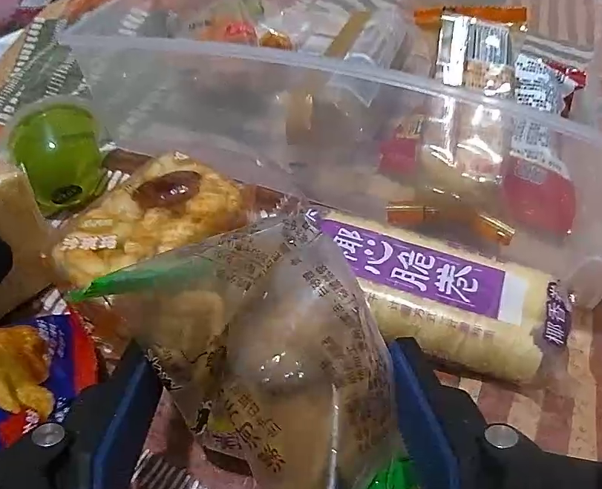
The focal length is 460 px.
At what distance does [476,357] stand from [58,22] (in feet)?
1.342

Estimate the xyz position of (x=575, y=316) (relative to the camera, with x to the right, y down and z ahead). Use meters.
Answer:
(0.112, 0.030, 0.162)

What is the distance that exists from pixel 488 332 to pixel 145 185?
133mm

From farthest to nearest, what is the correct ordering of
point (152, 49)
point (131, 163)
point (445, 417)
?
point (131, 163) → point (152, 49) → point (445, 417)

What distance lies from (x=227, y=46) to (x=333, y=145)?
5.1 centimetres

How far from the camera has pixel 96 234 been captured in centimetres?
15.2

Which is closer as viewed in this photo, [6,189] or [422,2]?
[6,189]

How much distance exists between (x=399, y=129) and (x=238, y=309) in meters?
0.081

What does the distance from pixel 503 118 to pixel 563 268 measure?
71mm

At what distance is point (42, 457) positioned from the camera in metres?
0.064

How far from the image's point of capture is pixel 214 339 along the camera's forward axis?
97mm

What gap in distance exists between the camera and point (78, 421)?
0.076 meters

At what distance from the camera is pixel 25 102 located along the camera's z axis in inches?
11.15

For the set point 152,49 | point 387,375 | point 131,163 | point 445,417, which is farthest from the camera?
point 131,163

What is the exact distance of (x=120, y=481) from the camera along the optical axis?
73mm

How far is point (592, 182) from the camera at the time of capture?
0.120m

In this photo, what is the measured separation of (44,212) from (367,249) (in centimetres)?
15.4

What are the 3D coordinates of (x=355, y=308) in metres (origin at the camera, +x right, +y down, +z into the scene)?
(0.012, 0.015, 0.104)

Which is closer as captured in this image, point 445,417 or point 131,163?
point 445,417

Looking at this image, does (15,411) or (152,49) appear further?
(152,49)

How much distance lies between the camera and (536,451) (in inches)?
2.77

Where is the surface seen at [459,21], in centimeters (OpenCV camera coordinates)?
(6.9, -9.4, 17.1)

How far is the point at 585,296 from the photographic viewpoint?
159mm
